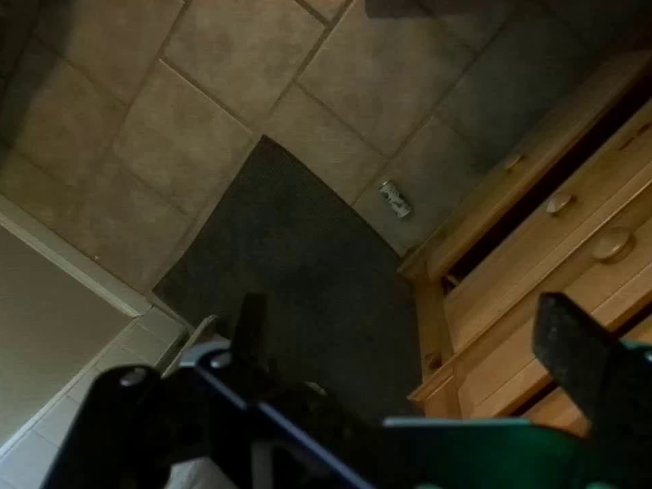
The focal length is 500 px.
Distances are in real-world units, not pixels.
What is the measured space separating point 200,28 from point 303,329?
2.969 feet

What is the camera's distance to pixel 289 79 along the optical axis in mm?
1316

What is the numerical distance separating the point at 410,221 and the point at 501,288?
1.947 feet

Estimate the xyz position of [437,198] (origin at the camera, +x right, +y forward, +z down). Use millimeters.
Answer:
(301, 1359, -124)

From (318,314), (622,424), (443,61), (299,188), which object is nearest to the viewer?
(622,424)

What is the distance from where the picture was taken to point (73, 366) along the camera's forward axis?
1221 millimetres

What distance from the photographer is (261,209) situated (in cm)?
144.0

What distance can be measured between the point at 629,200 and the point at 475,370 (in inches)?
11.98

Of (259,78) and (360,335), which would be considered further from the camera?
(360,335)

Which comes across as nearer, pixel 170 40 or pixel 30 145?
pixel 170 40

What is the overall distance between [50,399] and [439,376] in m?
0.88

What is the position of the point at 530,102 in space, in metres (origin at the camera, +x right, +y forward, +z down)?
(0.500, 1.243, -0.348)

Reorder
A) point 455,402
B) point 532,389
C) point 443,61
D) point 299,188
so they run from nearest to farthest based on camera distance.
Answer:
point 532,389, point 455,402, point 443,61, point 299,188

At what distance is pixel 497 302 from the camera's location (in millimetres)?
791

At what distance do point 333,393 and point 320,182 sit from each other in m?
0.70

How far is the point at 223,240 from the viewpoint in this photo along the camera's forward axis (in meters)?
1.49

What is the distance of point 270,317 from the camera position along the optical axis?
155.4 centimetres

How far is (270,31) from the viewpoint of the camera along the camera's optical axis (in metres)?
1.28

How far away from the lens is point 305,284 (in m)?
1.50

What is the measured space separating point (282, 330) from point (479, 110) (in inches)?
33.63

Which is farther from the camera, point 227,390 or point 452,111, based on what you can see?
point 452,111

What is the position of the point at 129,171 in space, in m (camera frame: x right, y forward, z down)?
(-0.587, 1.470, -0.218)

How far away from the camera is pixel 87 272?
1.52 meters
